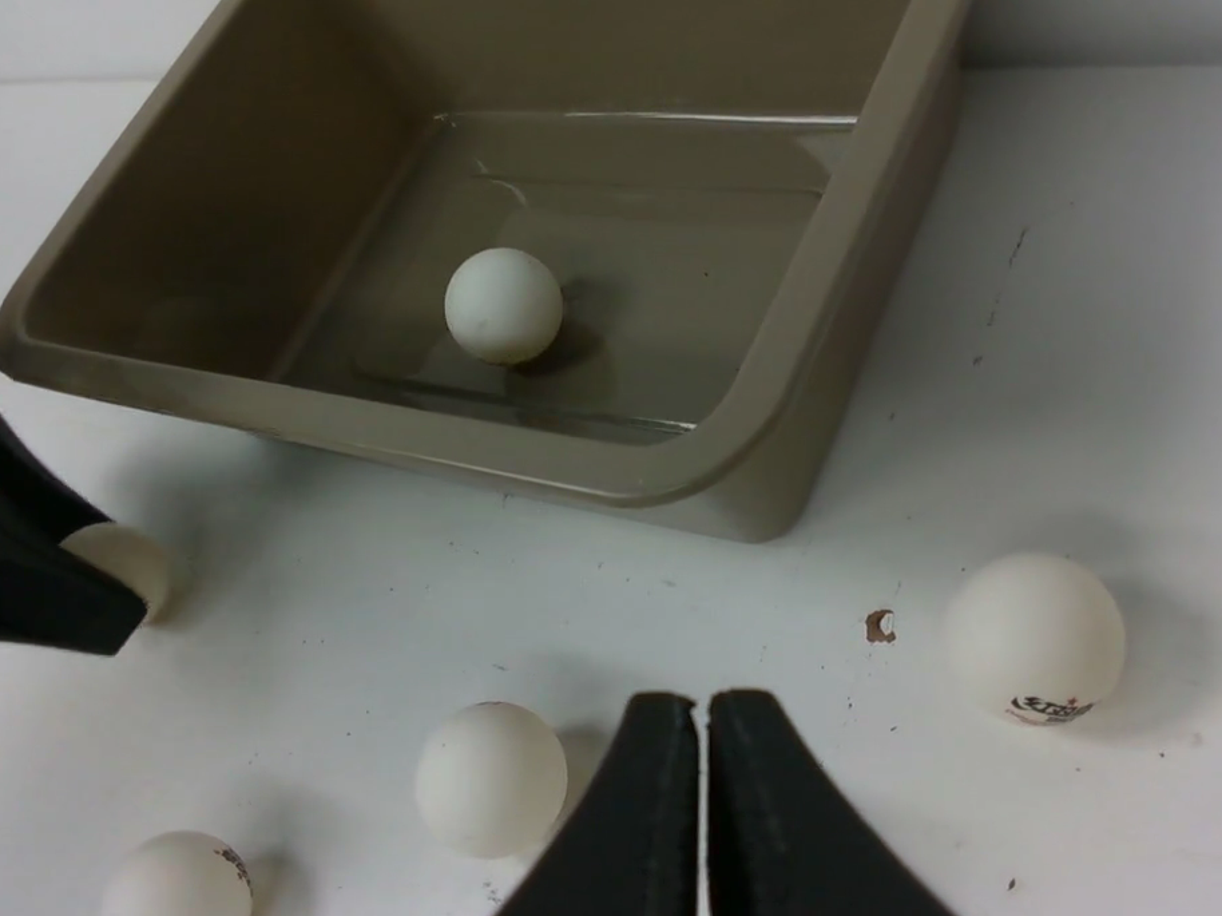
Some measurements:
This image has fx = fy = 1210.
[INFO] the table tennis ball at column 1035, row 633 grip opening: 4 cm
